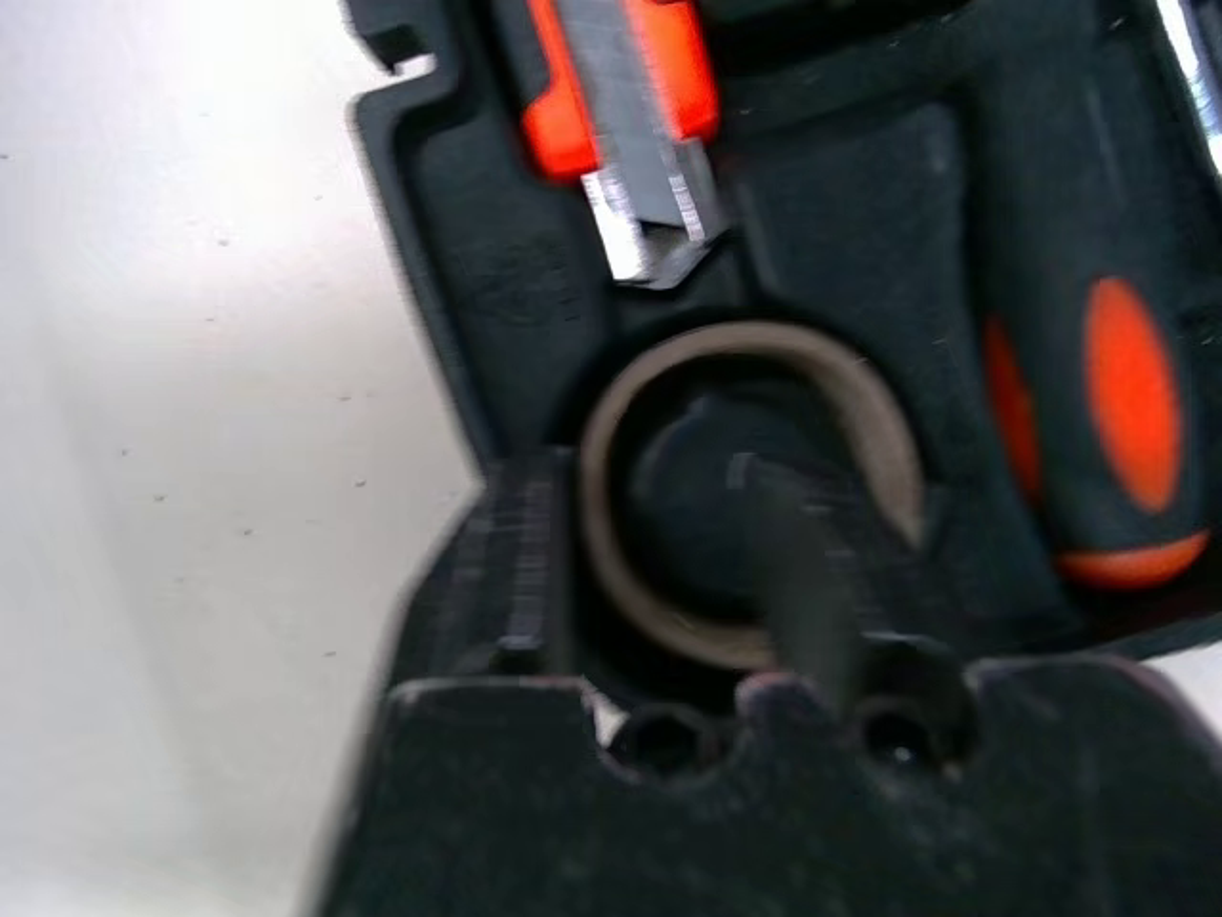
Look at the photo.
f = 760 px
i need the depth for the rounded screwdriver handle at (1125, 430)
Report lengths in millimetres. 104
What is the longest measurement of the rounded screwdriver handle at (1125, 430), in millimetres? 75
